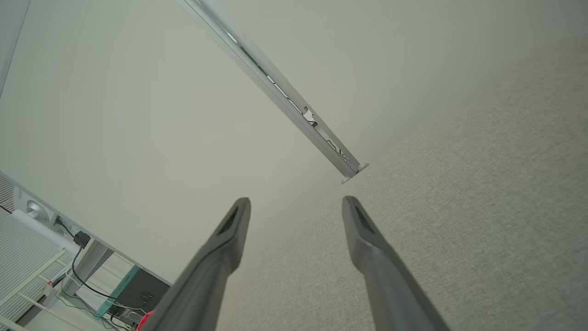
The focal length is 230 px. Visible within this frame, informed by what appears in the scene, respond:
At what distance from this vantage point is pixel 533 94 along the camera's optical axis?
0.266m

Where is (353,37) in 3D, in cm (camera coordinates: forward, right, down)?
(58.6, 15.7, -38.0)

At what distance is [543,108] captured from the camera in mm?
240

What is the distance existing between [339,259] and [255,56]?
1.929ft

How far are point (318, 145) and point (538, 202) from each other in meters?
0.574

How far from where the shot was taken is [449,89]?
2.033ft

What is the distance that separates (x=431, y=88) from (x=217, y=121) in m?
0.634

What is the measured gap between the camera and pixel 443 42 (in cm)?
57.0

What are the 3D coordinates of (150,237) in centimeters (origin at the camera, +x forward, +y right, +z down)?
(95.4, -60.9, 23.0)

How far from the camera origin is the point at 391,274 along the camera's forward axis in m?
0.069

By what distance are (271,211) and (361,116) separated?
0.452m

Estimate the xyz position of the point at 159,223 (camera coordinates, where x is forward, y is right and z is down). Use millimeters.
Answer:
(917, -546, 164)

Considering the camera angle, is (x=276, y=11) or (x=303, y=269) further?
(x=276, y=11)

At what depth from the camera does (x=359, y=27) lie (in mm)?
574

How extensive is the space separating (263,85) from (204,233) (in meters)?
0.619

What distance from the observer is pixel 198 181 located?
0.815 metres

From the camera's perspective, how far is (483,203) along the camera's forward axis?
21.4 cm

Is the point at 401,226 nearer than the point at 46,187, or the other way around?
the point at 401,226

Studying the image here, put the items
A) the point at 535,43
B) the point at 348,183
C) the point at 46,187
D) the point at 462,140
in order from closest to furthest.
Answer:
the point at 462,140, the point at 348,183, the point at 535,43, the point at 46,187

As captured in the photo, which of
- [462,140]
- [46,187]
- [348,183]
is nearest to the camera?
[462,140]

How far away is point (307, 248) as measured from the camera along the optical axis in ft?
1.226

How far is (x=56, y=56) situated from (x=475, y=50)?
120.2cm

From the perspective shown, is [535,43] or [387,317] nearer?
[387,317]
